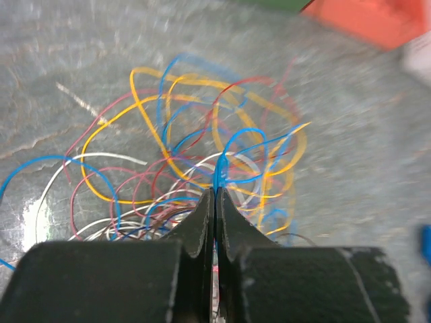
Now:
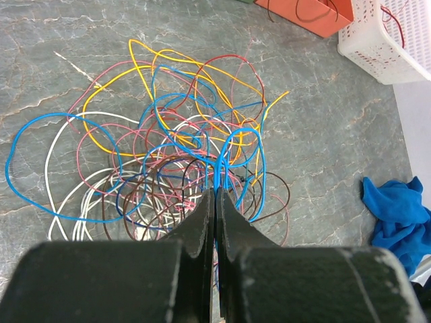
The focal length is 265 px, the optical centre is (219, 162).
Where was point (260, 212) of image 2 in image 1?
hidden
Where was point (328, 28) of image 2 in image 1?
[397, 38]
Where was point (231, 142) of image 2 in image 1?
[256, 184]
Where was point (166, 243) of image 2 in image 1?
on the gripper
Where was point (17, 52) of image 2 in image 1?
[15, 88]
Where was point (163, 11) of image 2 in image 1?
[187, 29]
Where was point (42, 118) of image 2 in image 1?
[36, 162]
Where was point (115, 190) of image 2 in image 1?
hidden
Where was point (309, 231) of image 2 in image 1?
hidden
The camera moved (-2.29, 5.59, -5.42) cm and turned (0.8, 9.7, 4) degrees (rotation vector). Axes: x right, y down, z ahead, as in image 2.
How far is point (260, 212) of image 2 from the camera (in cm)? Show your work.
Same point in image 1: hidden, so can't triangulate
Estimated depth ≈ 36.9 cm
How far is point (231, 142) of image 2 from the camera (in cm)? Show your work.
Same point in image 1: (256, 184)
Lens distortion: small
With the camera's turn undone = (256, 184) rotated by (-0.8, -9.7, -4) degrees = (213, 186)
Shift in y = 186 - 142 = 44 px
Pixels from centre = 186 - 162 = 24 px
Depth = (focal length · move down - pixels from centre · move ahead) / shift = (265 · 5.59 - 24 · (-5.42)) / 44 = (1481.35 - (-130.08)) / 44 = 1611.43 / 44 = 36.6 cm
